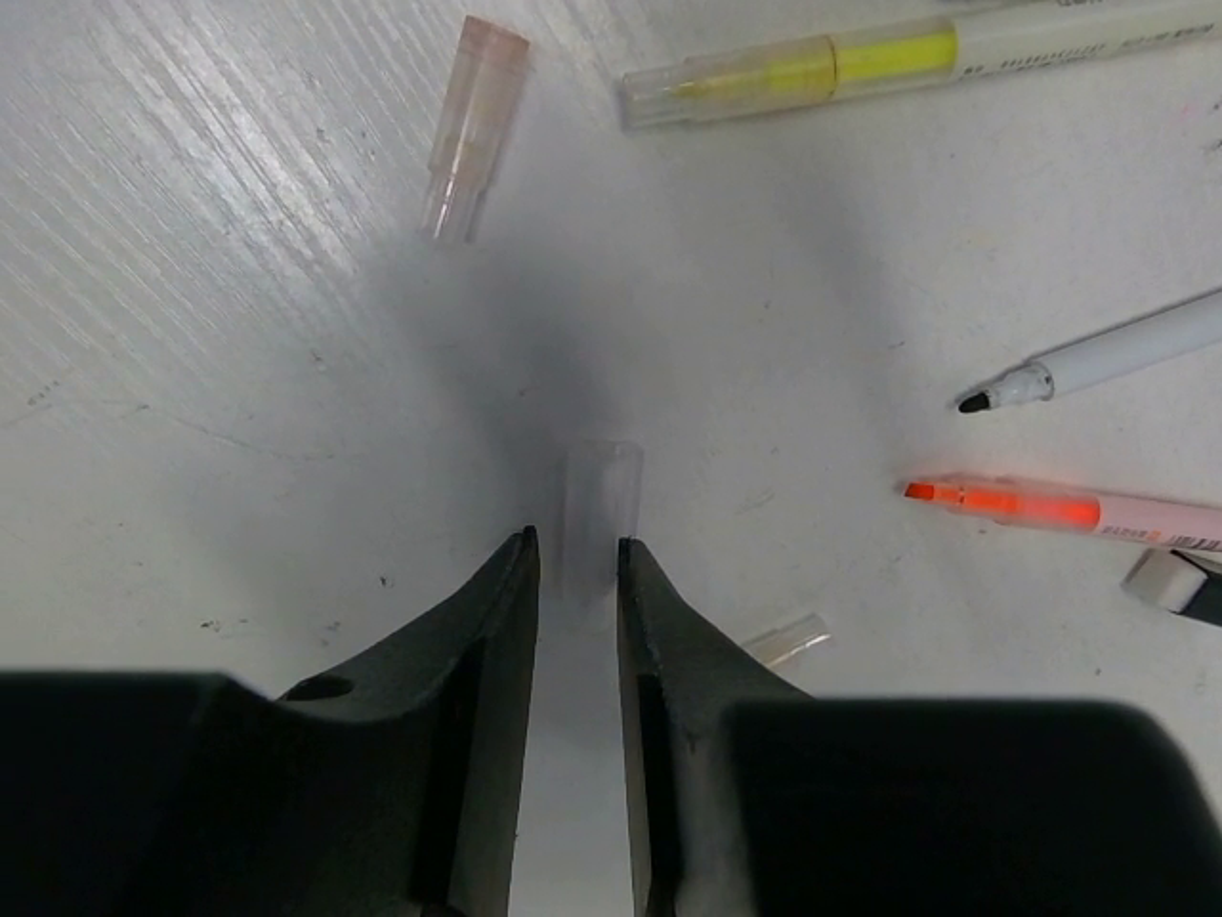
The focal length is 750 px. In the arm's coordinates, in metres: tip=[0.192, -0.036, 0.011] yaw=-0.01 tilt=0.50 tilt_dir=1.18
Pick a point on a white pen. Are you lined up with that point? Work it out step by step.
White pen: pixel (1127, 354)
Going straight down, the gripper lands at: (573, 536)
Gap right in the image ≈ 0.114 m
Gap up in the image ≈ 0.036 m
Image right, in the arm's axes = (cos(yaw), sin(yaw)) = (cos(-0.01), sin(-0.01)) = (1.000, -0.010)
Image up, in the arm's axes = (-sin(yaw), cos(yaw)) = (0.010, 1.000)
Move = gap right × image right + gap up × image up = 0.114 × (1.000, -0.010) + 0.036 × (0.010, 1.000) = (0.114, 0.035) m
Target = tip + move = (0.192, -0.036) + (0.114, 0.035) = (0.306, -0.001) m
Distance to move = √(0.114² + 0.035²) = 0.119 m
Lined up (within 0.02 m)? 0.119 ≥ 0.02, so no
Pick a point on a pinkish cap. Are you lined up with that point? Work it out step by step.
Pinkish cap: pixel (474, 125)
Going straight down, the gripper lands at: (573, 536)
Gap right in the image ≈ -0.016 m
Gap up in the image ≈ 0.078 m
Image right, in the arm's axes = (cos(yaw), sin(yaw)) = (cos(-0.01), sin(-0.01)) = (1.000, -0.010)
Image up, in the arm's axes = (-sin(yaw), cos(yaw)) = (0.010, 1.000)
Move = gap right × image right + gap up × image up = -0.016 × (1.000, -0.010) + 0.078 × (0.010, 1.000) = (-0.015, 0.078) m
Target = tip + move = (0.192, -0.036) + (-0.015, 0.078) = (0.177, 0.042) m
Distance to move = √((-0.015)² + 0.078²) = 0.079 m
Lined up (within 0.02 m)? 0.079 ≥ 0.02, so no
